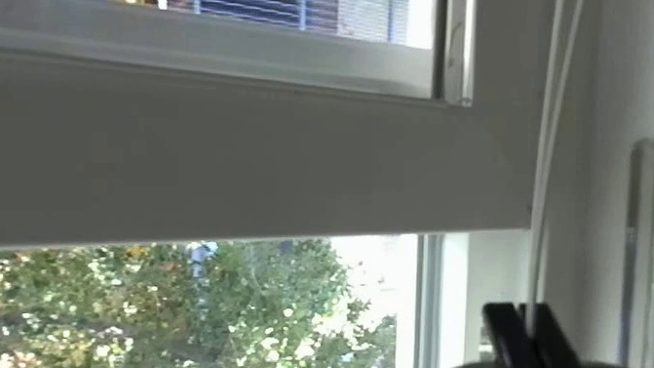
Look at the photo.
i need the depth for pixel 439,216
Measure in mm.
222 millimeters.
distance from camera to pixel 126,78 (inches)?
6.6 inches.
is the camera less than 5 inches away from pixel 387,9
No.
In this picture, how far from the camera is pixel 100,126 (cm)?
16.5 centimeters.
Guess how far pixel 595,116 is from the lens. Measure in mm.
252 millimeters.
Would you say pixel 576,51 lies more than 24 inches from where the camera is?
No.
